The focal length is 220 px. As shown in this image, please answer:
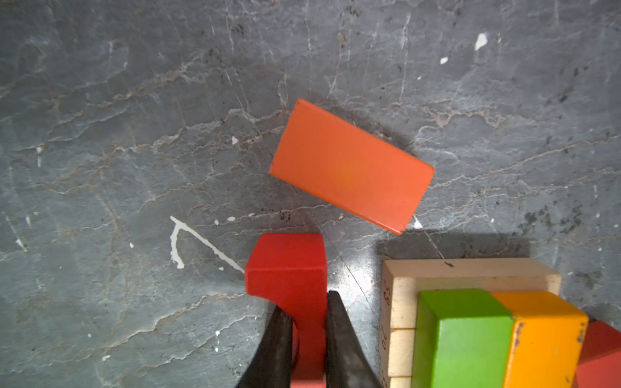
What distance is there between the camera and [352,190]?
3.38 inches

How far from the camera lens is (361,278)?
0.11m

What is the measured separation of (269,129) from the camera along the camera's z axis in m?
0.10

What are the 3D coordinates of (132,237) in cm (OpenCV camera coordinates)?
(-8.6, 2.4, 10.5)

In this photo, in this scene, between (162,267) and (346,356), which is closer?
(346,356)

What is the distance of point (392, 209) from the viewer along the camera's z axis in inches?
3.45

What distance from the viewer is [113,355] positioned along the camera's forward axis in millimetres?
117

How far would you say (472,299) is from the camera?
9.0 cm

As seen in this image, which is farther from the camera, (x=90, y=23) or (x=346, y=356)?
(x=90, y=23)

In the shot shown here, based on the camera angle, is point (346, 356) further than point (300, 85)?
No

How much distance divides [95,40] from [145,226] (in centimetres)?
7.6

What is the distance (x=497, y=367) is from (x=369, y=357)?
0.188 ft

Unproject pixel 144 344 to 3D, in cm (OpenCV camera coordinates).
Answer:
(-8.8, 8.0, 11.6)

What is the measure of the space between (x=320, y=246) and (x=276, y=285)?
0.077ft

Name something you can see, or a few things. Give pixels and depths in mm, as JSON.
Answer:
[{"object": "red arch", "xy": [289, 268], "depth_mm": 77}, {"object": "red-orange bar", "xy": [350, 166], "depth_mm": 84}]

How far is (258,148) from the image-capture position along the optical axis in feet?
0.32

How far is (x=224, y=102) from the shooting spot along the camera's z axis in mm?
94

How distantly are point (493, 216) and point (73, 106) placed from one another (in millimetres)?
197
